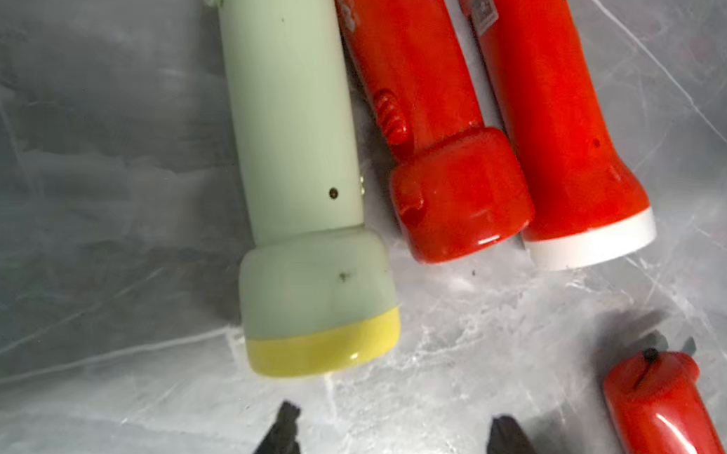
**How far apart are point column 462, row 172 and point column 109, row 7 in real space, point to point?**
Roughly 12.1 centimetres in a straight line.

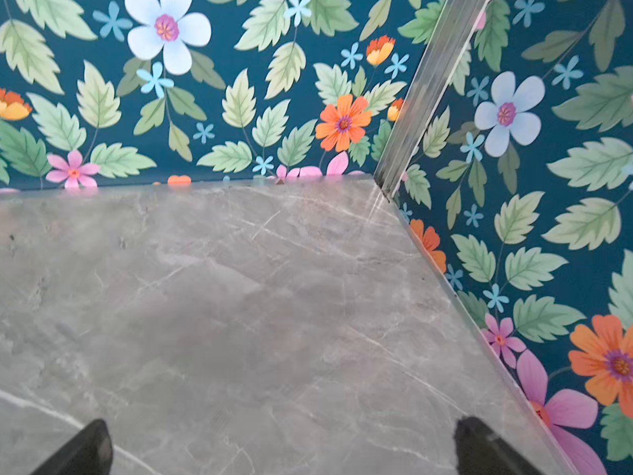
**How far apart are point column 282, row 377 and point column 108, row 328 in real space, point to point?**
Roughly 17.3 centimetres in a straight line.

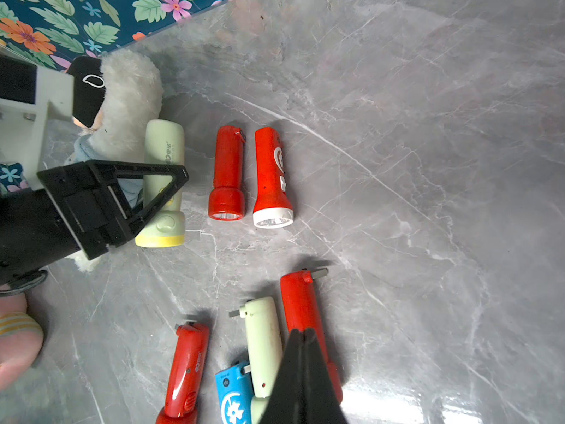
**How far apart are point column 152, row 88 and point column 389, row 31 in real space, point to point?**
Roughly 31.3 centimetres in a straight line.

